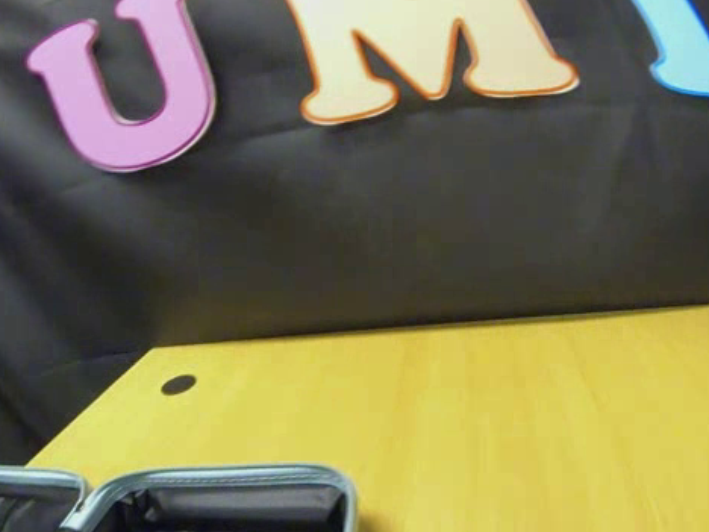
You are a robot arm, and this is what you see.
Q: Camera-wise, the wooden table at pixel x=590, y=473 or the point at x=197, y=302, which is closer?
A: The wooden table at pixel x=590, y=473.
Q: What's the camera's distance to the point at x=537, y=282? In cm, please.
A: 66.8 centimetres.
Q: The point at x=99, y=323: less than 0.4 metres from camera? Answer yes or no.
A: No.
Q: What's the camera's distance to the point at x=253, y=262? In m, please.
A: 0.684 metres.
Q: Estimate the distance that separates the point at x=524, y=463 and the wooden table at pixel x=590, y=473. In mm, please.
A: 68 millimetres.
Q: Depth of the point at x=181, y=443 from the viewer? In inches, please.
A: 20.2 inches.
